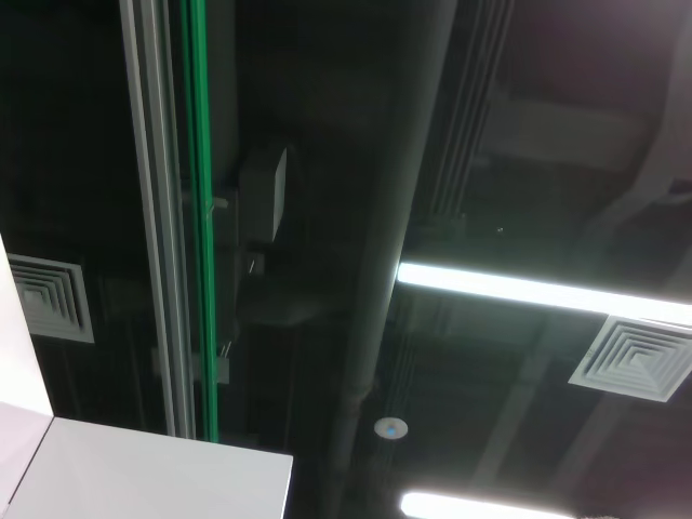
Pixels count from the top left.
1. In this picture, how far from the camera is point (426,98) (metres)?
2.23
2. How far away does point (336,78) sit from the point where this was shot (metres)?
2.20
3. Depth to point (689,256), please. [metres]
2.71
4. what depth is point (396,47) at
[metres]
2.12
